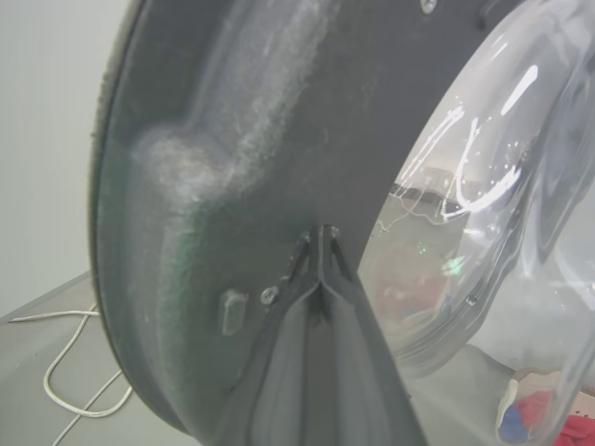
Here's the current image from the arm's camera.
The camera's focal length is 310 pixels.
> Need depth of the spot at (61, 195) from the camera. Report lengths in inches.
about 32.0 in
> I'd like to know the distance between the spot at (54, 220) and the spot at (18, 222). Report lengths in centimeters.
about 7.7 cm
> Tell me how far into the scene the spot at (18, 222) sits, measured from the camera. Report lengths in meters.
about 0.755 m
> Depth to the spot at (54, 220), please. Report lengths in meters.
about 0.826 m
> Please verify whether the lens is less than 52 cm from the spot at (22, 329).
no
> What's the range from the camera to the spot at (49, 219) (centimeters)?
about 81.2 cm
